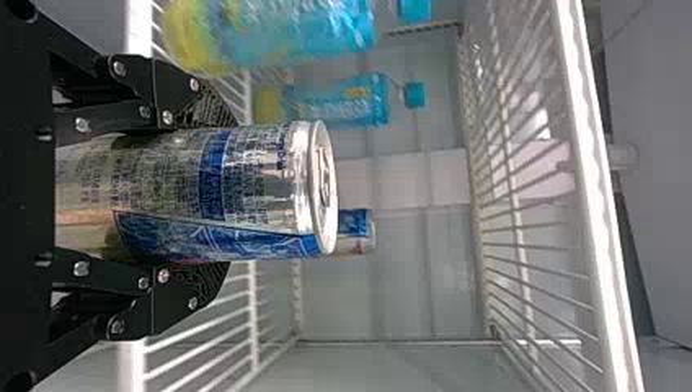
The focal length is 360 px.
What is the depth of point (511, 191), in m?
0.34
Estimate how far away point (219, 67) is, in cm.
28.8
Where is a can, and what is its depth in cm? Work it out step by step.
Pixel: (208, 195)
Endpoints: (191, 131), (200, 262)
Apparent size = sqrt((200 - 191)**2 + (262 - 131)**2) = 131 px
True size ~ 5.0 cm
Distance = focal length * true size / apparent size = 360 * 5.0 / 131 = 13.7 cm
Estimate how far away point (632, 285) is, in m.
0.48
